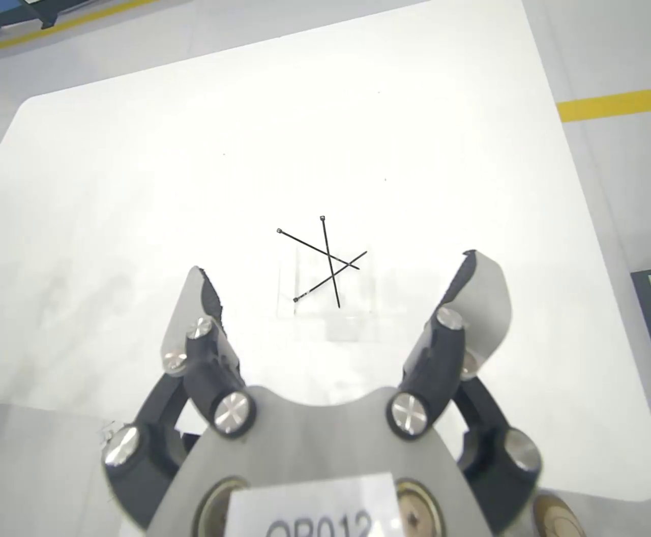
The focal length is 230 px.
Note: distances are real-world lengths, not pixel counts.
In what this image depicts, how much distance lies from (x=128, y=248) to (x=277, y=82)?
13.44 inches

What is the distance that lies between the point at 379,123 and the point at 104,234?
0.438 m

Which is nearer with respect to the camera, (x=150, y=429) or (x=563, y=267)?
(x=150, y=429)

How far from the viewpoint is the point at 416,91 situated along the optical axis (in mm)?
306

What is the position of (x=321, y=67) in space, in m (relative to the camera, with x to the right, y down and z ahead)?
(-0.026, -0.288, 0.354)

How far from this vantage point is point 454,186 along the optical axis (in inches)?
10.24

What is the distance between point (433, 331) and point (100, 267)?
1.495 feet

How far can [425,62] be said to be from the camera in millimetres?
316

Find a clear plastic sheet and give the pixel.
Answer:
[357,310]

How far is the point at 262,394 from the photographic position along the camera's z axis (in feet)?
0.205

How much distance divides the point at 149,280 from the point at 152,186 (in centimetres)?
15.0

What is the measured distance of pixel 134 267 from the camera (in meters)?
0.322

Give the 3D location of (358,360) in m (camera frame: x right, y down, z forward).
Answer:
(0.020, 0.110, 0.229)

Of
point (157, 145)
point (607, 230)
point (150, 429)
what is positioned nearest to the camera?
point (150, 429)

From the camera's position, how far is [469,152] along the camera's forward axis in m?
0.268

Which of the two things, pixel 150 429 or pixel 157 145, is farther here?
pixel 157 145

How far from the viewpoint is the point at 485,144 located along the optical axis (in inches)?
10.49

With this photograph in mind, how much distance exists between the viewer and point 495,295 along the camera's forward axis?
8.4 cm
